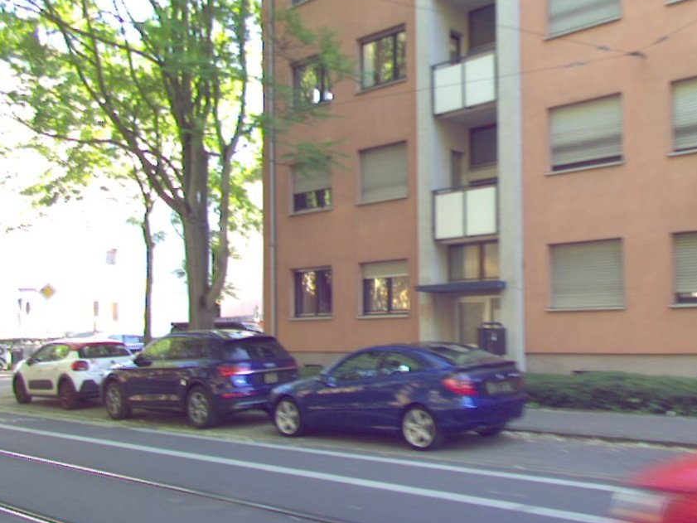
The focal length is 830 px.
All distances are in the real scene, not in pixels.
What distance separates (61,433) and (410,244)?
31.0ft

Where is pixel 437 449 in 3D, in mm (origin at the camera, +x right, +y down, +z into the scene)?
(1165, 2370, 10551)

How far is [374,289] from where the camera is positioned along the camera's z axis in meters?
21.9

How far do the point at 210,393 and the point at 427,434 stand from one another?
4645 millimetres

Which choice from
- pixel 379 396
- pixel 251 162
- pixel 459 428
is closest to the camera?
pixel 459 428

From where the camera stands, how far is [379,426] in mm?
11293

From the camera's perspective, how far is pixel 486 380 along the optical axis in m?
10.6

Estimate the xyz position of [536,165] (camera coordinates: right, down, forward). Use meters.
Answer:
(4.11, -2.03, 17.80)

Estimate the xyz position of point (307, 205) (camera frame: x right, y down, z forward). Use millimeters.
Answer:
(-1064, -1518, 23581)

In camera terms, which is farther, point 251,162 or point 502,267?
point 251,162

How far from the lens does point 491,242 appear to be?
18.9 metres

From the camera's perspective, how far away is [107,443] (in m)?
12.5

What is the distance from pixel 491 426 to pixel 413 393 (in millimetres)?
1102

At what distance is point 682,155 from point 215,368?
30.9 ft

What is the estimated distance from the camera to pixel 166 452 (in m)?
11.3

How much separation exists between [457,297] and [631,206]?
488 centimetres

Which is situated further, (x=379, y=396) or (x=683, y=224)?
(x=683, y=224)

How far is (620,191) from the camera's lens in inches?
640

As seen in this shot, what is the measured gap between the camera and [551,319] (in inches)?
680

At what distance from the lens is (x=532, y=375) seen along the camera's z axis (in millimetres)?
17662

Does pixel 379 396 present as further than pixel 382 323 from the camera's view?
No

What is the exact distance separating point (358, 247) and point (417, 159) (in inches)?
119

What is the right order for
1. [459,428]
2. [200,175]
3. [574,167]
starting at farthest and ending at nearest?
[200,175], [574,167], [459,428]
